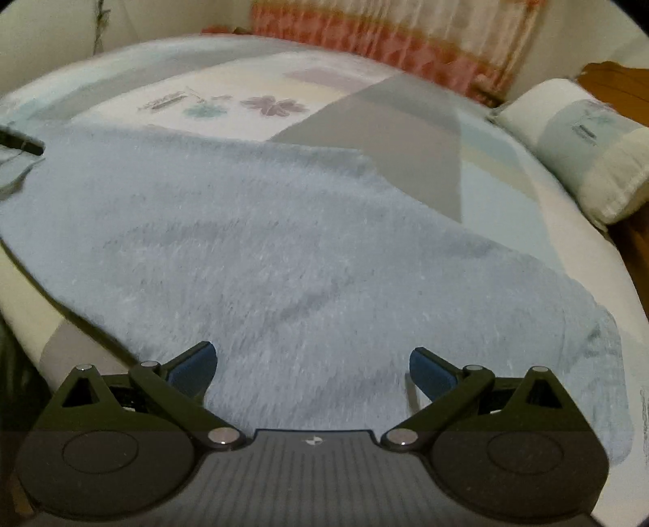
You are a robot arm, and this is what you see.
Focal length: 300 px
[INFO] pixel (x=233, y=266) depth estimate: 19.2 cm
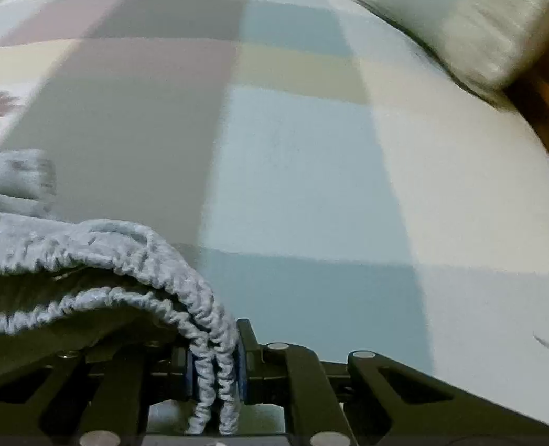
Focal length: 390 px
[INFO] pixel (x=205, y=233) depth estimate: 29.4 cm
